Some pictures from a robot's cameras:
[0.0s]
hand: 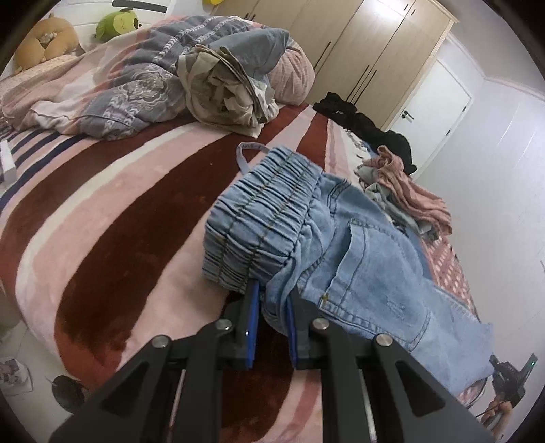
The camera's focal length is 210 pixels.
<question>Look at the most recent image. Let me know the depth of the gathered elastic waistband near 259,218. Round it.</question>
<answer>5 inches.</answer>
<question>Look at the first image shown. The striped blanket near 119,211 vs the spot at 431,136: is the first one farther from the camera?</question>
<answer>Nope.</answer>
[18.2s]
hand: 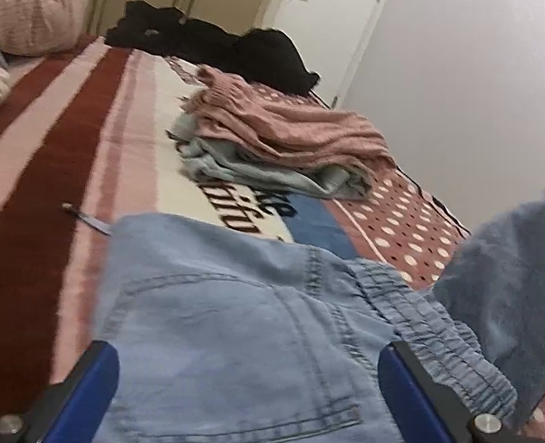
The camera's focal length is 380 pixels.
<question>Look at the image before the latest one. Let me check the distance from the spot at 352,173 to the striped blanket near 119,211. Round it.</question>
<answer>20 inches.</answer>
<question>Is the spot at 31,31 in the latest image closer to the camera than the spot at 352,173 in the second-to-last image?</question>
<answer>Nope.</answer>
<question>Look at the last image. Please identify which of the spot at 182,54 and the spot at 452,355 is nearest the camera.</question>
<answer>The spot at 452,355.</answer>
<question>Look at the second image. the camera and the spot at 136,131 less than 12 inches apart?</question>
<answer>Nope.</answer>
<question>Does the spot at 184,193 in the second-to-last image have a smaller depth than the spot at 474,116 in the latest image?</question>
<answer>Yep.</answer>
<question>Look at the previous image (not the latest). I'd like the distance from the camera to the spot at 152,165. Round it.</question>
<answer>9 inches.</answer>
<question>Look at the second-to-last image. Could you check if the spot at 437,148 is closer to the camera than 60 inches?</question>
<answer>Nope.</answer>
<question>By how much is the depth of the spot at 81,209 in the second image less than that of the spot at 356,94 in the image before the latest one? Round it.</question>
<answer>50 inches.</answer>
